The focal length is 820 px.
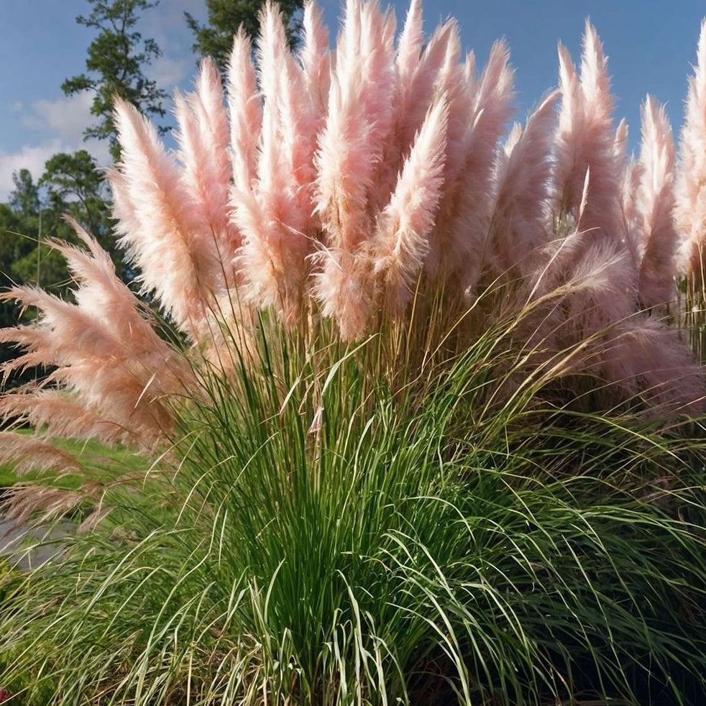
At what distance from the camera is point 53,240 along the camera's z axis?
3.10 meters

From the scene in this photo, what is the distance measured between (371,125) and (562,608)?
1.63 meters

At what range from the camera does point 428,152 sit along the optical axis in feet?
8.14

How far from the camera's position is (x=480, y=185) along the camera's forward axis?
2.81 m

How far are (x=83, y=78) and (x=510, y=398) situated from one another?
25715 mm

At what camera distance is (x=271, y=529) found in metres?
2.25

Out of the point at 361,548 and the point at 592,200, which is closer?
the point at 361,548

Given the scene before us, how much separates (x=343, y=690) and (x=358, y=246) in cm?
143

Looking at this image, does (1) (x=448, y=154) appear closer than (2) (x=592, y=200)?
Yes

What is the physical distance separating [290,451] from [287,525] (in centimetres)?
30

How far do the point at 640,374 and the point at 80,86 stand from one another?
1000 inches

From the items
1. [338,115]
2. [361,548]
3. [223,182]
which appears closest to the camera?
[361,548]

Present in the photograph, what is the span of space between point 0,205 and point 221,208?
39.3 metres

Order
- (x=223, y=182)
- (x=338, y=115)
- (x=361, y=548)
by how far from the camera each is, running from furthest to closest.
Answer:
(x=223, y=182)
(x=338, y=115)
(x=361, y=548)

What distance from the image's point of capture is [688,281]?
3695 mm

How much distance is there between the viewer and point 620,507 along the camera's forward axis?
2.26m

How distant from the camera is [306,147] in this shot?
2916mm

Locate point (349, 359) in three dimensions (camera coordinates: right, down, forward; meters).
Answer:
(-0.01, 0.02, 2.74)

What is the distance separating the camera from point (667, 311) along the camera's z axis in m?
3.64

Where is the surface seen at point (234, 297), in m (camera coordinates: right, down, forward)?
(-0.45, -0.21, 3.11)

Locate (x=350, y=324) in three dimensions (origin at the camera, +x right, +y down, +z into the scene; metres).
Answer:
(-0.01, -0.09, 2.61)

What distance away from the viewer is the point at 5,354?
20798 millimetres

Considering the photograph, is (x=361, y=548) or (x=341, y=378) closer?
(x=361, y=548)
